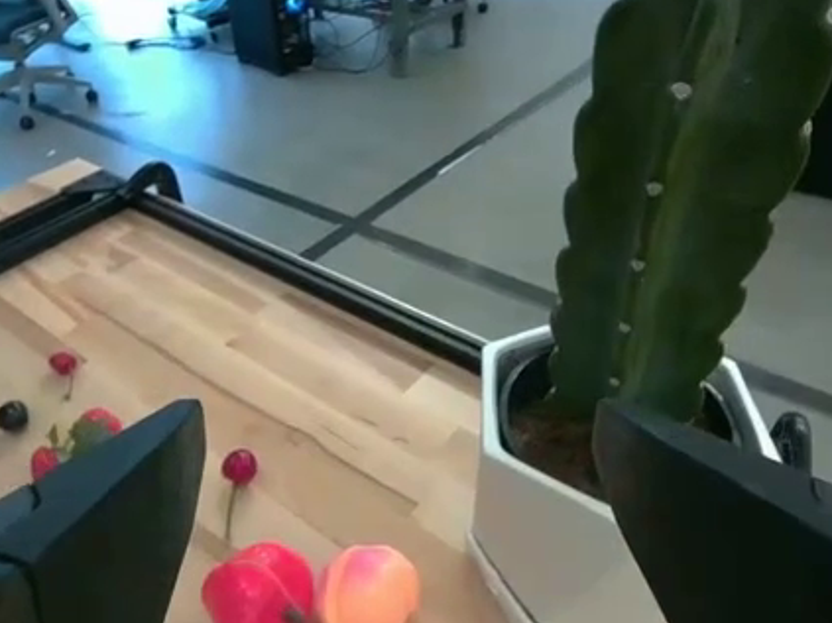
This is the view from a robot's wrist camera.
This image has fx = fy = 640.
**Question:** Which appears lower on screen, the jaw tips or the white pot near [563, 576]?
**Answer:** the white pot near [563, 576]

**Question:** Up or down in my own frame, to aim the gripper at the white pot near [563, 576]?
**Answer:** down

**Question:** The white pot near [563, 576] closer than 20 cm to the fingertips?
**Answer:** no

